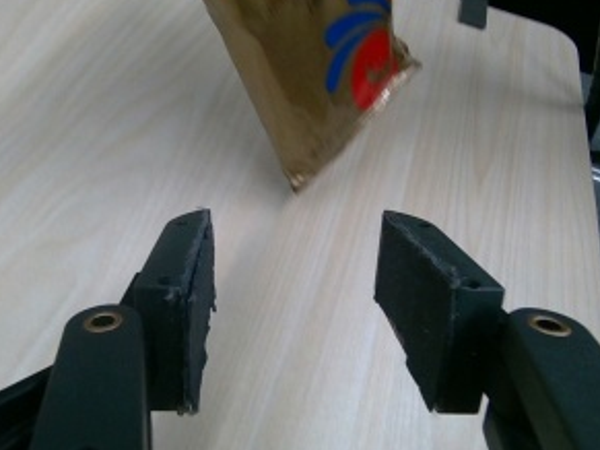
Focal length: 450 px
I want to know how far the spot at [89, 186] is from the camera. It's about 20.2 cm away.
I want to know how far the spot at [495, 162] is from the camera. It's about 27.0 cm away.
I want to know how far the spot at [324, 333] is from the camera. It's about 18.9 cm away.
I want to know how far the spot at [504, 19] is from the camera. It's about 37.1 cm away.
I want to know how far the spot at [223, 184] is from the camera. It's about 21.9 cm away.
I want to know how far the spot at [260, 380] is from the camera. It's about 17.2 cm away.
